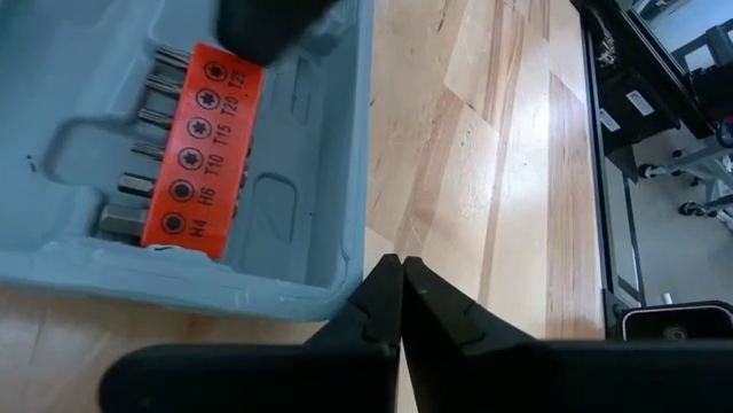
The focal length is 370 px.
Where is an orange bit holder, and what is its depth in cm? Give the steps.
Location: (201, 145)
Opposite edges: (167, 143), (245, 163)
Size in the image = sqrt((245 - 167)**2 + (163 - 143)**2) = 81 px
Real size ~ 2.2 cm
Distance from the camera = focal length * real size / size in the image = 370 * 2.2 / 81 = 10.0 cm
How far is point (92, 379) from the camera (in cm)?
9.7
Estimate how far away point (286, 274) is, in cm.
12.6
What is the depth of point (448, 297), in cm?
7.6
